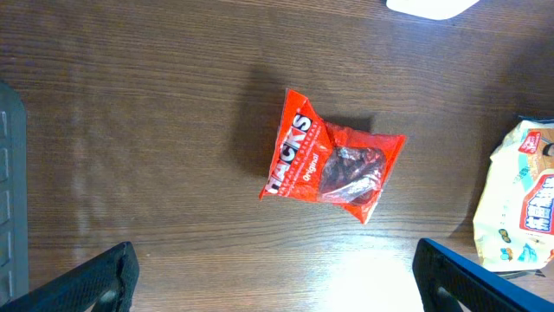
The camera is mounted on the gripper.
required lateral move for the bag at [333, 160] = right
the bag at [333, 160] approach-axis distance ahead of gripper = 0.201 m
